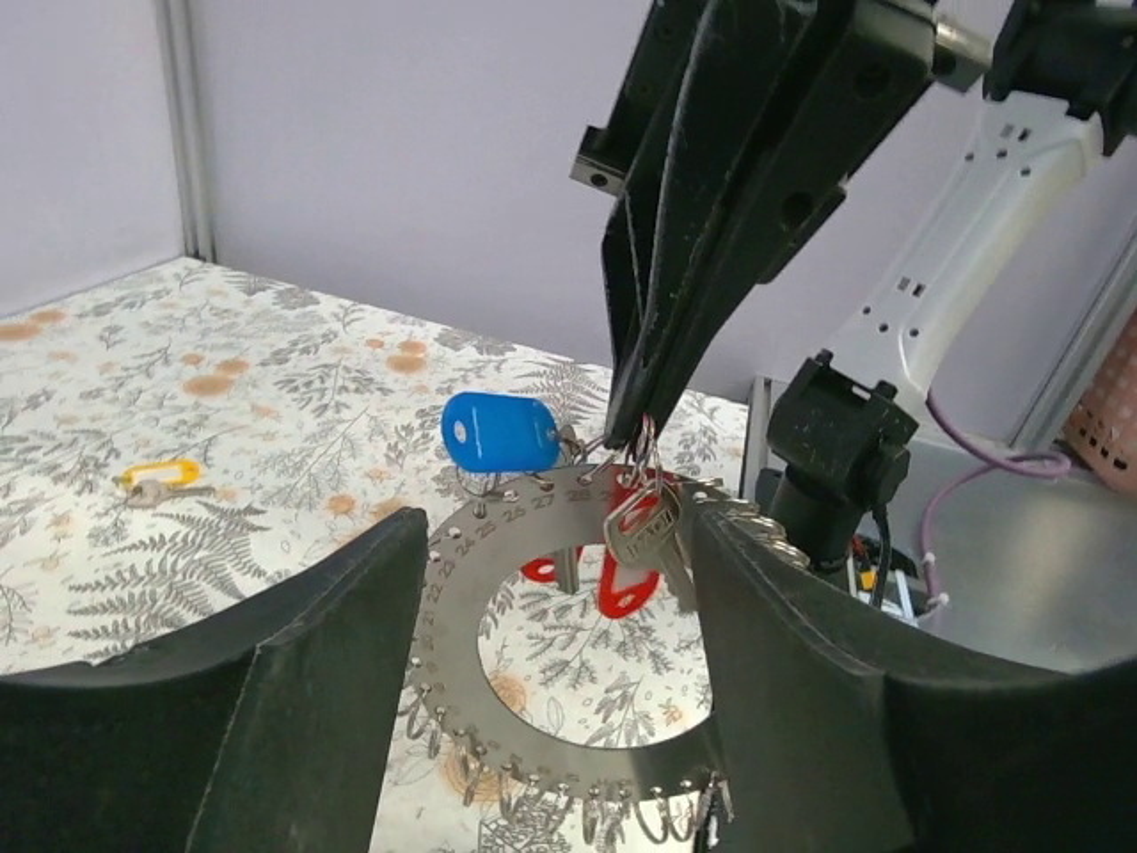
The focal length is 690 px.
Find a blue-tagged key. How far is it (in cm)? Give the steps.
Location: (494, 434)
Edge pixels: (443, 433), (556, 433)
Apparent span = 556 - 443 = 113 px
True span ≈ 3.3 cm
Depth = focal length × true span / apparent span = 690 × 3.3 / 113 = 20.2 cm
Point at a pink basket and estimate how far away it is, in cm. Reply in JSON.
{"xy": [1098, 430], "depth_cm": 71.1}
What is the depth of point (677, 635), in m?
0.443
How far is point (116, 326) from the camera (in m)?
0.675
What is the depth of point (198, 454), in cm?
52.4
